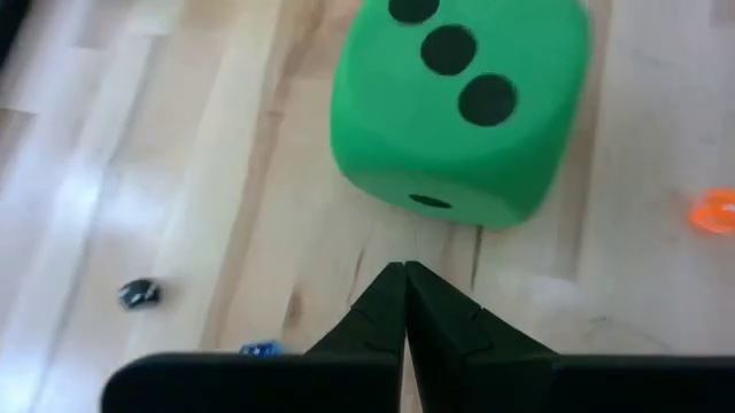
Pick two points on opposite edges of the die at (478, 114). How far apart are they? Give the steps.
True size ≈ 7.6 cm
Edge pixels: (331, 114), (574, 114)
Apparent size = 574 - 331 = 243 px
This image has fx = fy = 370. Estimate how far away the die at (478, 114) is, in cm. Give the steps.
Depth = focal length * true size / apparent size = 370 * 7.6 / 243 = 11.6 cm
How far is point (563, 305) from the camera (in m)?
0.163
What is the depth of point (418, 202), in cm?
15.5
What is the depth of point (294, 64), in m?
0.223
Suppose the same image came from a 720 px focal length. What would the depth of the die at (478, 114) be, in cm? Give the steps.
Depth = focal length * true size / apparent size = 720 * 7.6 / 243 = 22.5 cm
